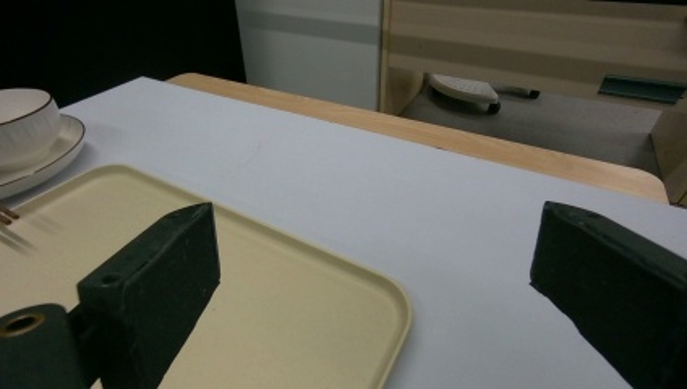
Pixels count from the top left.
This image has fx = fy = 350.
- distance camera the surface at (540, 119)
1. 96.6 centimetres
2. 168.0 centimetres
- 2
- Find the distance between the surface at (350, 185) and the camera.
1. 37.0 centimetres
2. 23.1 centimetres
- 1
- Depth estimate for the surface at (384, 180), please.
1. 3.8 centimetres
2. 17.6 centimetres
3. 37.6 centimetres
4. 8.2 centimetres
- 3
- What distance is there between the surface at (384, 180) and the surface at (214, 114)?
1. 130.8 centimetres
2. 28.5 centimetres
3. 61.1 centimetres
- 2
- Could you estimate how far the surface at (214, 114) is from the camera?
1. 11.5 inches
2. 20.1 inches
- 2
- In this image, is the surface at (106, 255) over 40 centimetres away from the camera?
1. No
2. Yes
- 1
